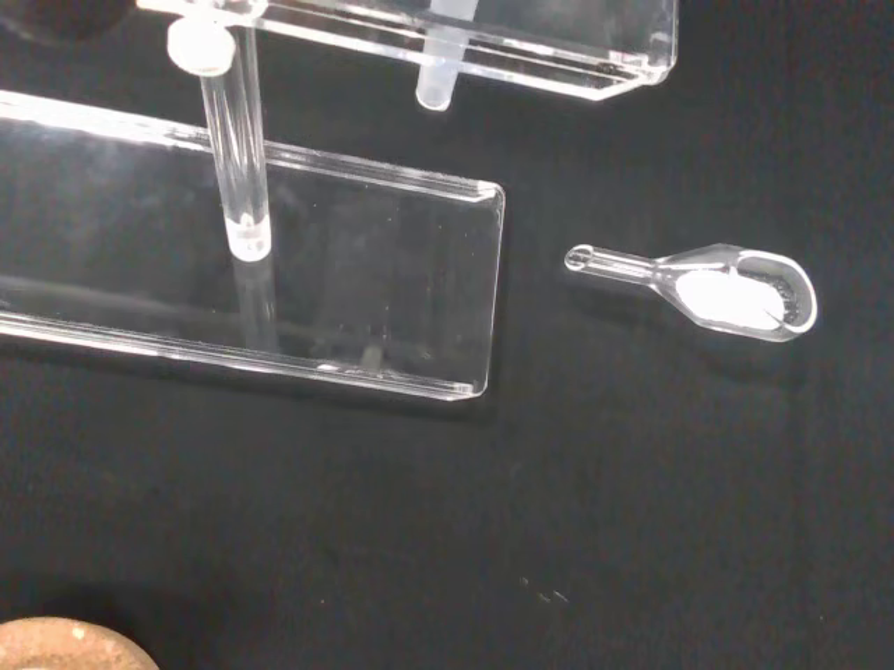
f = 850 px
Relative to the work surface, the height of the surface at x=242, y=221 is 3 cm.
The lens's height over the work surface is 31 cm.
